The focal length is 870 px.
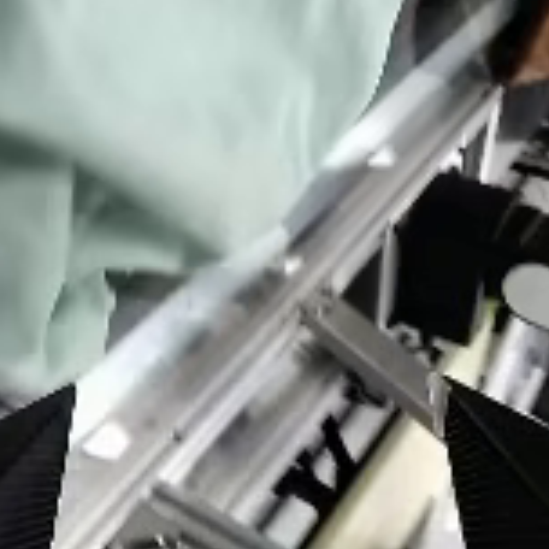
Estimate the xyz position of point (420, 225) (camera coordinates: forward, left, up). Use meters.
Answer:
(0.689, -0.115, 0.039)

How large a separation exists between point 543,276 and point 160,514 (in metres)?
0.348

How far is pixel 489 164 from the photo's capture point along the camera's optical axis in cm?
88.6

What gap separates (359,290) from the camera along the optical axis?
677 mm

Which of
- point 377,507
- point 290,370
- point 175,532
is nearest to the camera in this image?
point 175,532

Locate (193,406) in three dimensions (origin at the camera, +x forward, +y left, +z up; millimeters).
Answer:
(516, 48, -79)

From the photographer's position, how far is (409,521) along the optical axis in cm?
113.1

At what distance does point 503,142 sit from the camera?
965 mm

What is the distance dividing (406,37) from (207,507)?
1.182 ft

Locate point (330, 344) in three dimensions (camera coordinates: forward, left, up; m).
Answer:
(0.564, -0.036, -0.046)

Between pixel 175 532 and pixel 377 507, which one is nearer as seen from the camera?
pixel 175 532

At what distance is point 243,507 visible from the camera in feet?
1.989

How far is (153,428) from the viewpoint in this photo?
1.605 ft

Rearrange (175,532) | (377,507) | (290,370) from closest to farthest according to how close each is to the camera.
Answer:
(175,532) → (290,370) → (377,507)

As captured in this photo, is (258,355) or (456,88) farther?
(456,88)

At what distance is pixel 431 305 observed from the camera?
719mm

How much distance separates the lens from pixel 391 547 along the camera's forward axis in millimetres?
1078

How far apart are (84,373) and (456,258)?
36.4 centimetres

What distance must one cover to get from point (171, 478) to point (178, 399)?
0.046 metres

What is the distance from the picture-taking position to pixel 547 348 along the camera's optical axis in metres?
2.042

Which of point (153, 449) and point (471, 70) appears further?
point (471, 70)

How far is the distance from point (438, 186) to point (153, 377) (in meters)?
0.330

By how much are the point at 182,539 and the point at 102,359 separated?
112 mm
